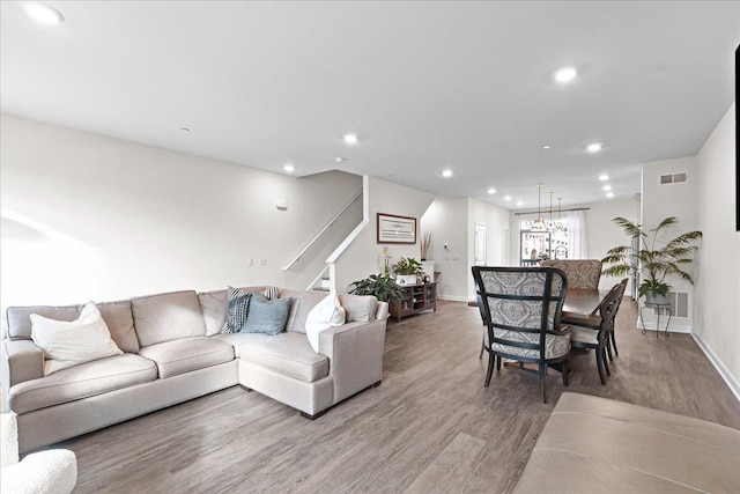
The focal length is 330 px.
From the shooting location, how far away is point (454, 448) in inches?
81.4

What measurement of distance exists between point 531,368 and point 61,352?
13.5ft

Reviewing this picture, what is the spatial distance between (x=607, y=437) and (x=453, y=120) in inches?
113

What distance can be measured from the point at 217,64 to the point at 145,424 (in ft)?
8.66

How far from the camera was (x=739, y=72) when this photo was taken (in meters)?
1.74

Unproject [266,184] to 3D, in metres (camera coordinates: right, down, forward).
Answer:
(-1.66, -1.00, 5.25)

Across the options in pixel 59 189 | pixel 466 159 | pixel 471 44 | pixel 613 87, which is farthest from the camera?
pixel 466 159

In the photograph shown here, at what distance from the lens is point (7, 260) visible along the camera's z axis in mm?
3064

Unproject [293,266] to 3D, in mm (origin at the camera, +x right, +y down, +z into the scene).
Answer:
(-1337, 342, 5672)

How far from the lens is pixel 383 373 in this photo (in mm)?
3332

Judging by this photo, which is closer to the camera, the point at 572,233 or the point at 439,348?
the point at 439,348

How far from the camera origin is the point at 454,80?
8.13ft

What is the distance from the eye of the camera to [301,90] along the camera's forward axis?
264 centimetres

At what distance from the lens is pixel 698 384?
299 cm

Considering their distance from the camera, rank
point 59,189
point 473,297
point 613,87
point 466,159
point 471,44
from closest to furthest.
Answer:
point 471,44 → point 613,87 → point 59,189 → point 466,159 → point 473,297

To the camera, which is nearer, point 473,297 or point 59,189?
point 59,189

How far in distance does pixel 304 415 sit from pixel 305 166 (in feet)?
11.7

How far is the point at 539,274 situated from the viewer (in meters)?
2.49

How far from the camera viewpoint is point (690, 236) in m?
4.26

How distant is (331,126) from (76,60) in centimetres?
198

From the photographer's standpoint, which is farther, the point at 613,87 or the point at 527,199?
the point at 527,199

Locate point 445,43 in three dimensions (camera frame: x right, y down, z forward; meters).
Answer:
(0.47, -1.26, 2.02)

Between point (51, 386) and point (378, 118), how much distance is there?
3.24 meters
